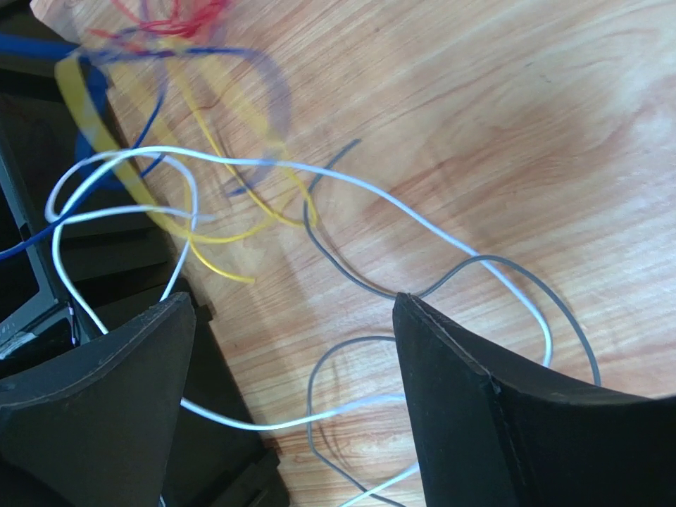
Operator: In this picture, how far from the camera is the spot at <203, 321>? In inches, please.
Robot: The camera is 9.9 in from the spot at <203, 321>.
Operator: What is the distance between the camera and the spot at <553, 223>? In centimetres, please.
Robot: Its depth is about 17.7 cm.
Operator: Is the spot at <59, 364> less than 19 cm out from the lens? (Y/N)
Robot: Y
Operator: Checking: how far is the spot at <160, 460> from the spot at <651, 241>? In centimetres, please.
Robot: That's roughly 17.2 cm.
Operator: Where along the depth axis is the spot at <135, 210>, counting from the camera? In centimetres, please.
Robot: I'd estimate 23.9 cm.
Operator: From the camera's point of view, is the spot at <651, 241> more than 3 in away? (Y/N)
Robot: Y
